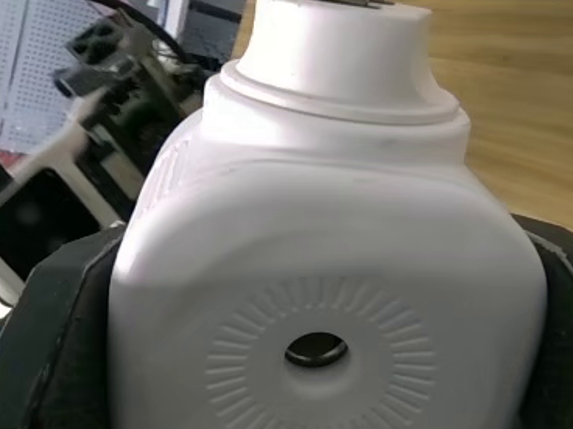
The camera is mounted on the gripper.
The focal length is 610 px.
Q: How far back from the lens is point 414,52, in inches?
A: Approximately 2.9 in
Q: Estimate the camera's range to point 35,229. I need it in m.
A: Approximately 0.222 m
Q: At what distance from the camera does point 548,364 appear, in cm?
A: Approximately 8.3 cm
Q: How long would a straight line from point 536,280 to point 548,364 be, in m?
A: Approximately 0.013 m
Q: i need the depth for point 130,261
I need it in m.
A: Approximately 0.073 m
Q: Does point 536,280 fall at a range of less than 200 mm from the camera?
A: Yes
